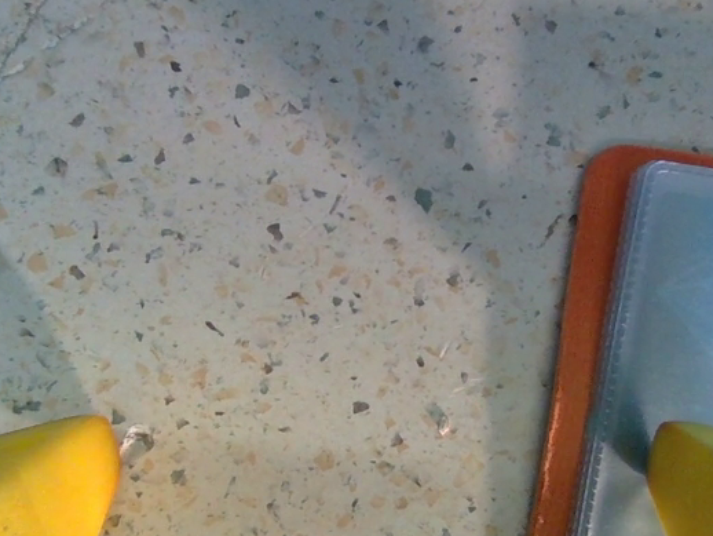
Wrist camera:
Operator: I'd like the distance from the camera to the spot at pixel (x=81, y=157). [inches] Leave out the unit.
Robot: 3.9
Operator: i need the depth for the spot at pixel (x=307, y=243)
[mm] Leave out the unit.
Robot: 99
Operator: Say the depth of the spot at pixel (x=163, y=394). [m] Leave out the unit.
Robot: 0.099
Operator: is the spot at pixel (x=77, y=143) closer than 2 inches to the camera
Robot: no
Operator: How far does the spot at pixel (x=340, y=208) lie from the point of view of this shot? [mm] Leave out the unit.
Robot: 99
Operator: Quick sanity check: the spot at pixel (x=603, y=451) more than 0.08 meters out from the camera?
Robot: yes
